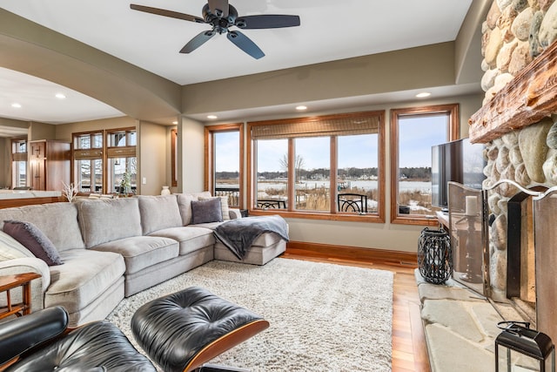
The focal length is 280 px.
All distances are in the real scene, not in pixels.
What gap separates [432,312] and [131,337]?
2.13 m

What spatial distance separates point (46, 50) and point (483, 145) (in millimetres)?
4557

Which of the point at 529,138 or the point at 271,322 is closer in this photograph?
the point at 529,138

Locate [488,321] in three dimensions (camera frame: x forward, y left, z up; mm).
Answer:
(1595, -1209, -781)

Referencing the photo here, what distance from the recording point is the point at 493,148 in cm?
200

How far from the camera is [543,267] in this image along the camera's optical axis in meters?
1.23

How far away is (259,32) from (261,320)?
299 centimetres

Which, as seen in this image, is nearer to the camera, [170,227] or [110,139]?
[170,227]

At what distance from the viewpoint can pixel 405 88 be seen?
3.58m

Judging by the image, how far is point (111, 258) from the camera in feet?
8.14

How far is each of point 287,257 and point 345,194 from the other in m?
1.41

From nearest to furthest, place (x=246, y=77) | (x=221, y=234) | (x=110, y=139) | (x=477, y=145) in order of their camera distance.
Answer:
1. (x=477, y=145)
2. (x=221, y=234)
3. (x=246, y=77)
4. (x=110, y=139)

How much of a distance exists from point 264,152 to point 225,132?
100cm

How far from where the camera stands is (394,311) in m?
2.49

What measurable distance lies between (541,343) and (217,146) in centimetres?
545

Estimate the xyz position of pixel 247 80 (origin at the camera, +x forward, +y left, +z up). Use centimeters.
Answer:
(450, 50, 171)

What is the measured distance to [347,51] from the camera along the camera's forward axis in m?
3.66

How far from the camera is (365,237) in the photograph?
429cm

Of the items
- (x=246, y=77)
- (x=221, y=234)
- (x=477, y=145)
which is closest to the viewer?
(x=477, y=145)

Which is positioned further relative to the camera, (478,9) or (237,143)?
(237,143)

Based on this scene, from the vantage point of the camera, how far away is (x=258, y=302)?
259 centimetres

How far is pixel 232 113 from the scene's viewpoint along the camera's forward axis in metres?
4.88

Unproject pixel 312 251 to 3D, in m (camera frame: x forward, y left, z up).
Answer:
(4.61, -0.56, -1.09)
